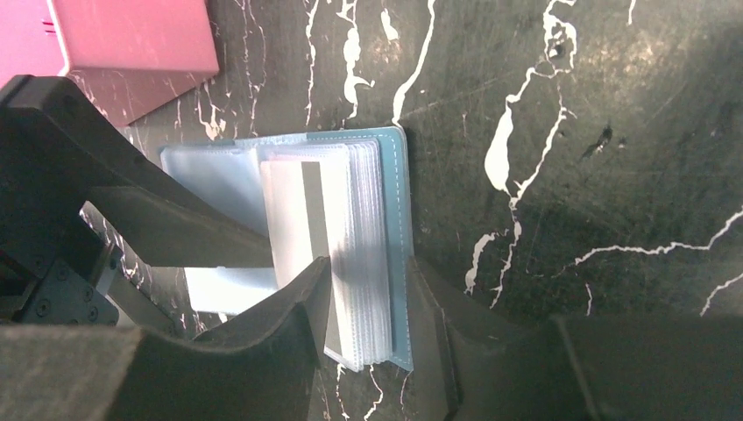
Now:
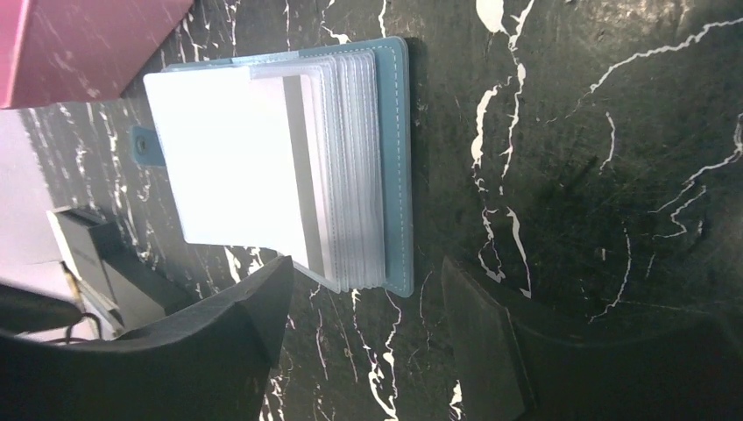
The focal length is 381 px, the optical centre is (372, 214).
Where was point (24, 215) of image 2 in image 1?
hidden
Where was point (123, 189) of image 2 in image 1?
hidden
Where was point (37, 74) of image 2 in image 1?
hidden
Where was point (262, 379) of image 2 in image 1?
on the gripper
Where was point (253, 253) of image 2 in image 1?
hidden
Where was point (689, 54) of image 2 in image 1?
[658, 260]
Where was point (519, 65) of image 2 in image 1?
[516, 222]
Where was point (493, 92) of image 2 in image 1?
[491, 237]
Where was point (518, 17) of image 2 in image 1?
[520, 185]
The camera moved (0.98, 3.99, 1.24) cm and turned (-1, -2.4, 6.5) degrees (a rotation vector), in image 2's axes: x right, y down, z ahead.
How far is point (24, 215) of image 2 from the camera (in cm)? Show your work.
Same point in image 1: hidden, so can't triangulate
Depth by eye ≈ 66.2 cm
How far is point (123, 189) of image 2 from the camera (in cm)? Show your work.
Same point in image 1: hidden, so can't triangulate
Depth by eye ≈ 38.1 cm
